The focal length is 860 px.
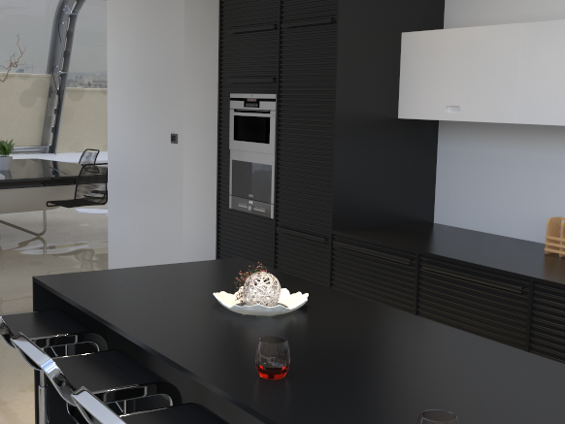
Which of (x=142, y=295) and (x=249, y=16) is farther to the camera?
(x=249, y=16)

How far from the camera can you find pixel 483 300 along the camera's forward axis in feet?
13.6

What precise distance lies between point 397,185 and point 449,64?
847 millimetres

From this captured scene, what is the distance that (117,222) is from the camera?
7246 mm

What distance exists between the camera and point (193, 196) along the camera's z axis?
20.3 ft

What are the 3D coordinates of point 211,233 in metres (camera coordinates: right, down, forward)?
(-0.52, 0.16, 6.30)

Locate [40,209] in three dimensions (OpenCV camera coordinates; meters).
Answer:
(-2.74, -0.03, 9.71)

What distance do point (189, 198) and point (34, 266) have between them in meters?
2.67

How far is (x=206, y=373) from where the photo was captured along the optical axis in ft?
7.85

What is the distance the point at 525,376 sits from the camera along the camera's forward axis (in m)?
2.43

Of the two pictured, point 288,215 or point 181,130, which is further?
point 181,130

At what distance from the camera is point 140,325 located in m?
2.87

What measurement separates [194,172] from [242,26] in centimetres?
108

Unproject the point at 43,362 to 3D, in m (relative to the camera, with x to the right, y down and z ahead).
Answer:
(-0.70, 0.44, 2.48)

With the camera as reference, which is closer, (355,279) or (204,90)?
(355,279)

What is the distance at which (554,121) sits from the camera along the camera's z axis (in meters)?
4.31

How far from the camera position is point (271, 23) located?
5584 millimetres

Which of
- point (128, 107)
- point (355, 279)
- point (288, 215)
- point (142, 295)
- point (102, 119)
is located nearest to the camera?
point (142, 295)

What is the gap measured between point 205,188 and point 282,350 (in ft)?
13.0

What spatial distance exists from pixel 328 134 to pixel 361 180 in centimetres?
35

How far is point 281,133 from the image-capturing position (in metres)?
5.54

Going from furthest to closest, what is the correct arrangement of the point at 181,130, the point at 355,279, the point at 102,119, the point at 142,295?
the point at 102,119
the point at 181,130
the point at 355,279
the point at 142,295

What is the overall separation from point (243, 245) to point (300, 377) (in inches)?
144
